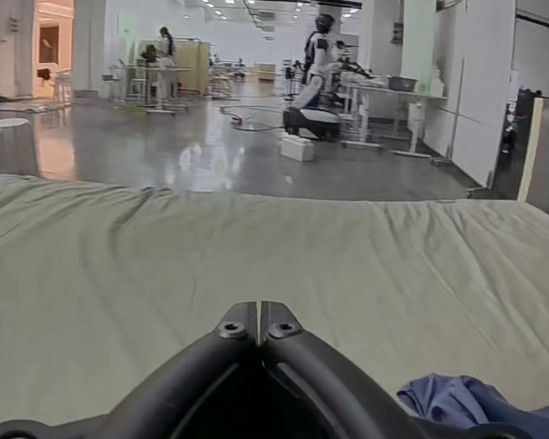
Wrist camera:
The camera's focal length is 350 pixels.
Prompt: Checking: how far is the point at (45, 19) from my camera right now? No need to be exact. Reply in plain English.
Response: Along the camera's viewing axis, the point at (45, 19) is 541 centimeters out.

